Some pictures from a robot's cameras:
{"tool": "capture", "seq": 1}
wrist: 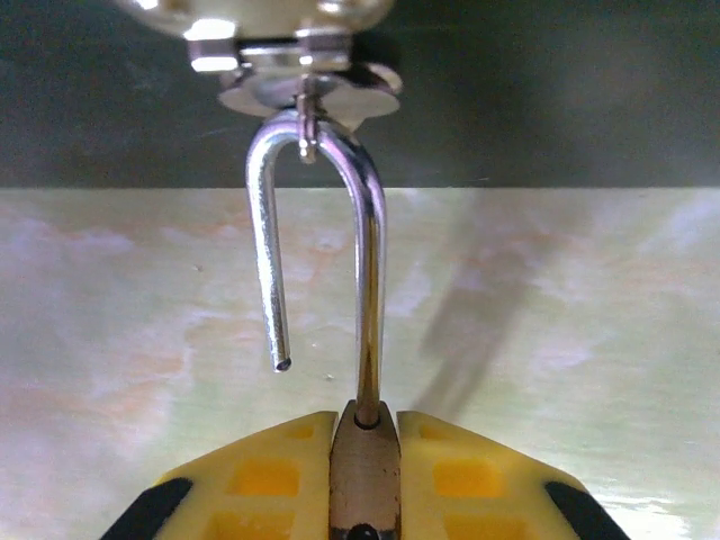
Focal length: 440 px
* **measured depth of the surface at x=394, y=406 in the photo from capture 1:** 0.109 meters.
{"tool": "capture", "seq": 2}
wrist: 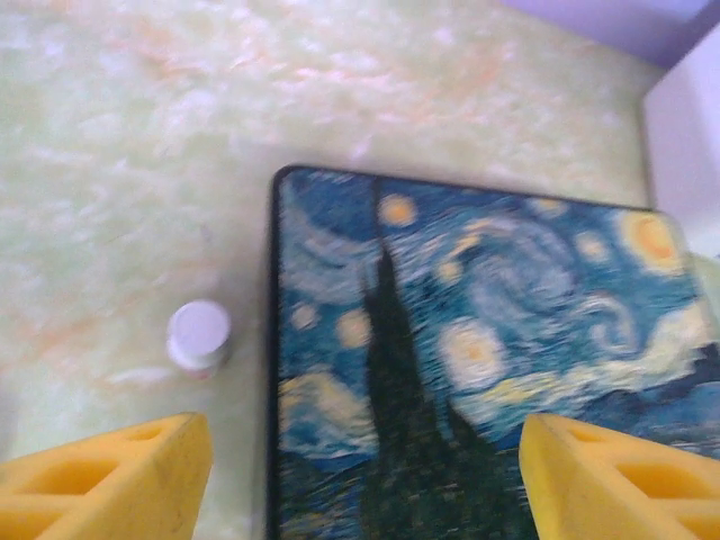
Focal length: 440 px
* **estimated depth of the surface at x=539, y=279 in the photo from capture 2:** 0.219 meters.
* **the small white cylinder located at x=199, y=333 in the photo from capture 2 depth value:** 0.195 meters.
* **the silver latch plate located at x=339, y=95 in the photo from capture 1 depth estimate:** 0.060 meters.
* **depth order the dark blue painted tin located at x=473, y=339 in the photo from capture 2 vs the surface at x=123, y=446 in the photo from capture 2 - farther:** The dark blue painted tin located at x=473, y=339 in the photo from capture 2.
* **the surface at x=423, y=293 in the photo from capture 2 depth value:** 0.197 meters.
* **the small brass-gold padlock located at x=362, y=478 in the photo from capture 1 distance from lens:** 0.071 meters.
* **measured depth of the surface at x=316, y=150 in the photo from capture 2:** 0.318 meters.
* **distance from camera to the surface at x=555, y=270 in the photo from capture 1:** 0.107 meters.
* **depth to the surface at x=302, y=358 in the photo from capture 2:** 0.170 meters.
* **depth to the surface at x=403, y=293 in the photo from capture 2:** 0.194 meters.
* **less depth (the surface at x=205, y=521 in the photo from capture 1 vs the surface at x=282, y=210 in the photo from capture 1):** The surface at x=205, y=521 in the photo from capture 1.
